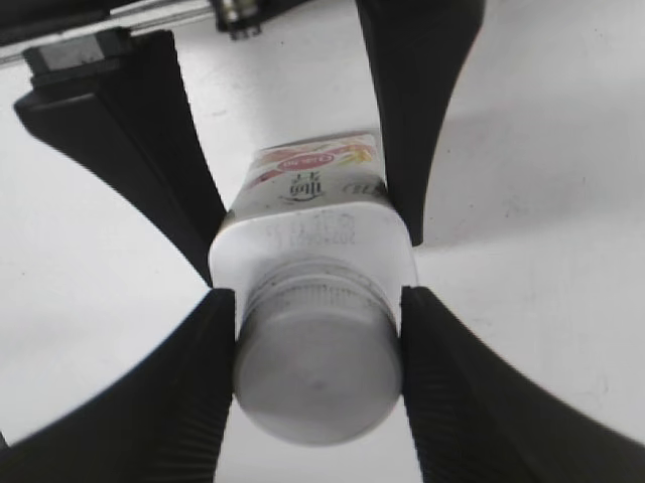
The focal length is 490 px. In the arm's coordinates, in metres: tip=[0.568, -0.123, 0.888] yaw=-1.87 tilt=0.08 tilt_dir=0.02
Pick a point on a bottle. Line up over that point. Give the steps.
Bottle: at (312, 249)
Going straight down, the gripper lands at: (320, 327)
Error right in the image: about -0.002 m
Error up in the image: about 0.016 m
Image right, in the arm's axes = (cos(yaw), sin(yaw)) = (cos(-1.87), sin(-1.87)) = (-0.295, -0.956)
Image up, in the arm's axes = (-sin(yaw), cos(yaw)) = (0.956, -0.295)
Move = error right * image right + error up * image up = -0.002 * (-0.295, -0.956) + 0.016 * (0.956, -0.295) = (0.016, -0.003) m
New position = tip + move = (0.568, -0.123) + (0.016, -0.003) = (0.584, -0.126) m
Length of the move = sqrt(0.016^2 + (-0.003)^2) = 0.016 m
Lined up to begin with (within 0.02 m)? 0.016 < 0.02, so yes
